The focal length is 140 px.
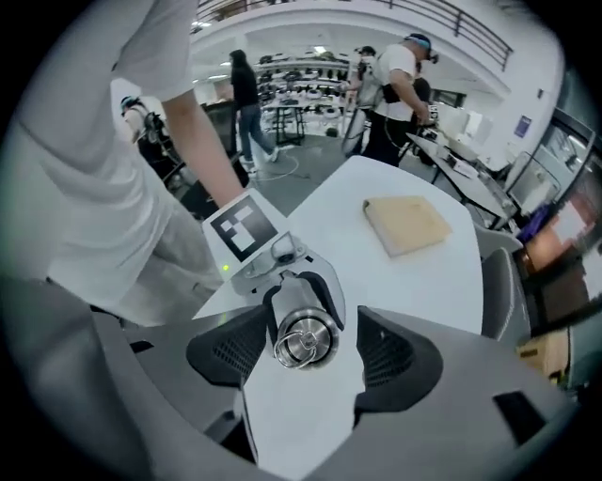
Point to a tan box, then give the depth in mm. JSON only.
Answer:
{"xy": [407, 224], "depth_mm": 312}

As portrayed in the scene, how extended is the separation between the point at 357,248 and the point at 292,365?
278 mm

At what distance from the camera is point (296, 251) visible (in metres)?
0.17

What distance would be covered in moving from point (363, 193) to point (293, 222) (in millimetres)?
257

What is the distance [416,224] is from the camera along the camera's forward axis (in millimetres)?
312

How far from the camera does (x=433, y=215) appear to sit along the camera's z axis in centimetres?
32.7

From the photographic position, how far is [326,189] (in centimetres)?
44.8

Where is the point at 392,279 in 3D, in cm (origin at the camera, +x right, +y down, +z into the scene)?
(18.8, 8.9, 27.8)

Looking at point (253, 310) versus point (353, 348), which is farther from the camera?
point (353, 348)

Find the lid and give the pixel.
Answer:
(304, 340)

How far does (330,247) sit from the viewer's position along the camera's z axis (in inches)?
12.82

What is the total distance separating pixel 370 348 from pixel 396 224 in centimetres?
31.8

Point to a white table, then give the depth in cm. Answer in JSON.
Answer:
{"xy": [404, 281], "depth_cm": 27.4}

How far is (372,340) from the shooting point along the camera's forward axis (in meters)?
0.07

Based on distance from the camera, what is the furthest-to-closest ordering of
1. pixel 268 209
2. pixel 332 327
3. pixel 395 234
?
pixel 395 234
pixel 268 209
pixel 332 327

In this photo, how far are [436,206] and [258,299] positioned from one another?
2.082 ft

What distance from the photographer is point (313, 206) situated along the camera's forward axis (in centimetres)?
40.3

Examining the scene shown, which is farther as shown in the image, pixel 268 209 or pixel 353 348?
pixel 353 348

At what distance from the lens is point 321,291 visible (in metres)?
0.18

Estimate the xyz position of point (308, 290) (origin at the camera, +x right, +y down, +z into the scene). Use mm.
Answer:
(2, 101, 269)
